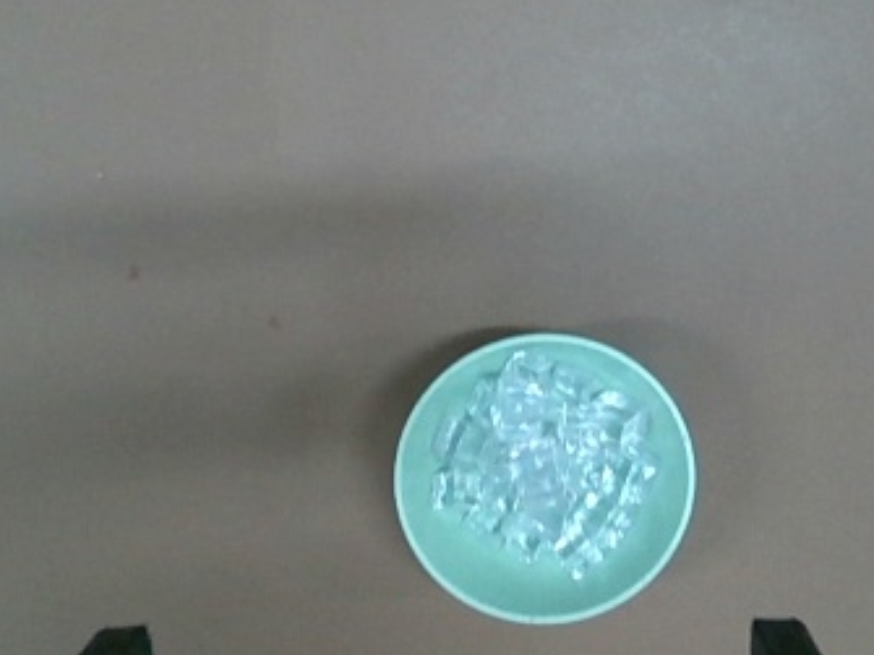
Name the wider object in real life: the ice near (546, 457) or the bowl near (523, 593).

The bowl.

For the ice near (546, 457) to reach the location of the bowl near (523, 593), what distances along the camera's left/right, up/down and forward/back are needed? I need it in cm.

1.1 cm to the left, then 6.4 cm down, then 0.2 cm back.

